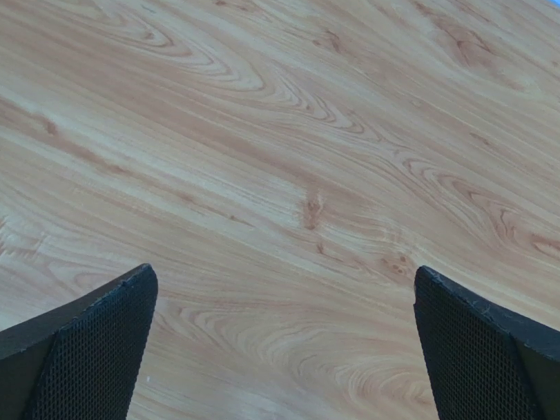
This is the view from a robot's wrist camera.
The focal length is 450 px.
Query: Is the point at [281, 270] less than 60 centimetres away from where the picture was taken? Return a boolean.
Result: true
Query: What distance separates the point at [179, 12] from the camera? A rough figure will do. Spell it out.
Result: forty centimetres
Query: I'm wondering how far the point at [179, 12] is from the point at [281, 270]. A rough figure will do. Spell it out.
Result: twenty-four centimetres
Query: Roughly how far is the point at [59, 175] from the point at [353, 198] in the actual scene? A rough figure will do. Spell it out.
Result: twenty-three centimetres
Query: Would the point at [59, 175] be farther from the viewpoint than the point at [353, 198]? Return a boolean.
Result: false
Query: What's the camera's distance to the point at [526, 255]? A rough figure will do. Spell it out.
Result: forty-four centimetres
